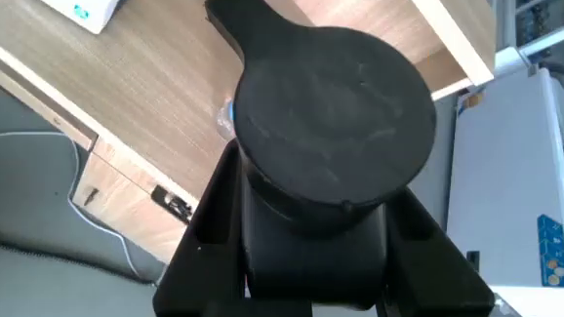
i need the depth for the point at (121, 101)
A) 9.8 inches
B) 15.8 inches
B
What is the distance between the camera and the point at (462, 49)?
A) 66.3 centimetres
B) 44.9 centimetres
B
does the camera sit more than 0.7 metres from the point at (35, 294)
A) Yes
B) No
A
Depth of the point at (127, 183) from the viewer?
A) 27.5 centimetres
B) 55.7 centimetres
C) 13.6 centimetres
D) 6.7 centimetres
B
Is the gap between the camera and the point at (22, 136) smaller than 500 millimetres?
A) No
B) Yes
A
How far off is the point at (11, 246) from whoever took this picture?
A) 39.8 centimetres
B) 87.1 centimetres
B
